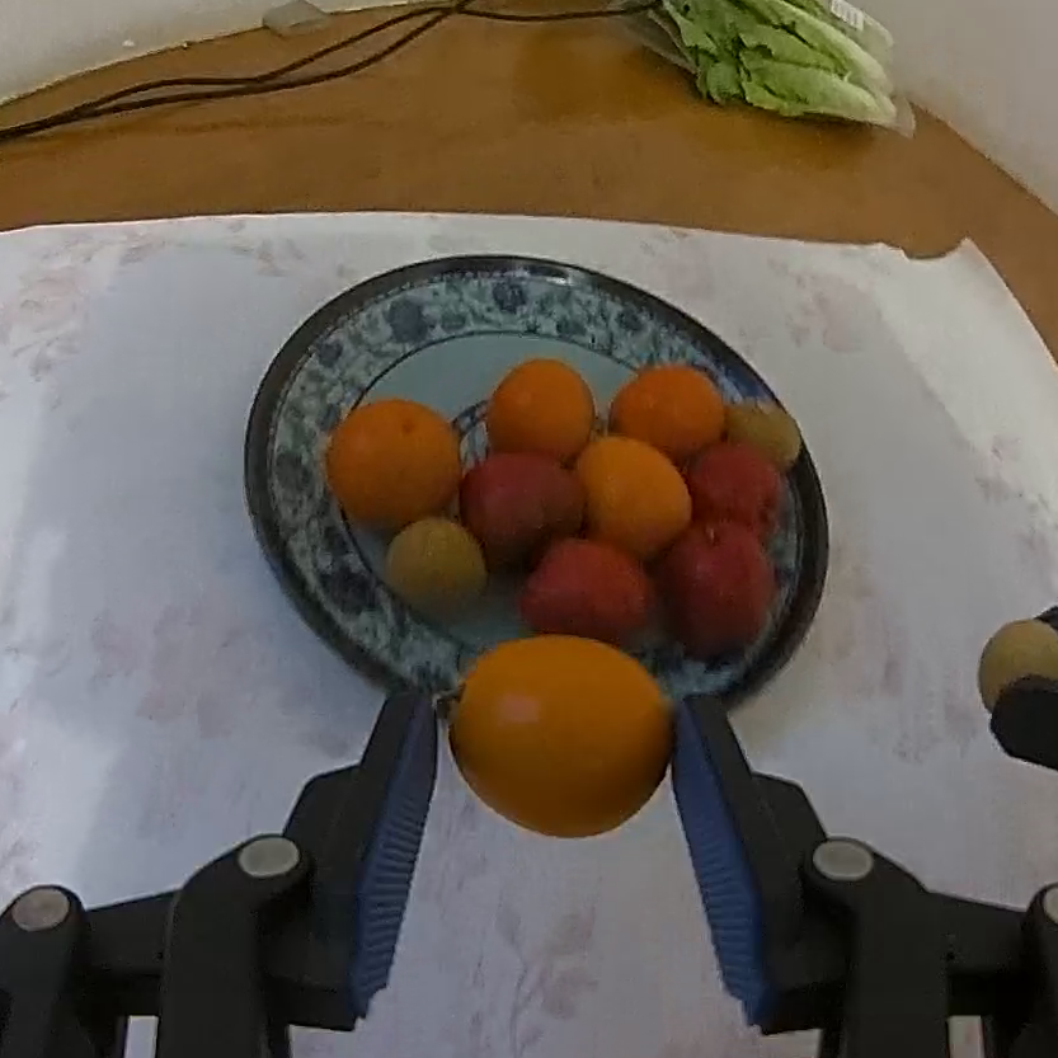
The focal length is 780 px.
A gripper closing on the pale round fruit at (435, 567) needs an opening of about 2.5cm.
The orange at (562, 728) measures 3.3cm across.
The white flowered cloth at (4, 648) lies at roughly 16.8cm from the camera.
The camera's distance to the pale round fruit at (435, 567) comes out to 19.1cm.
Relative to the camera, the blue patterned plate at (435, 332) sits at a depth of 25.7cm.
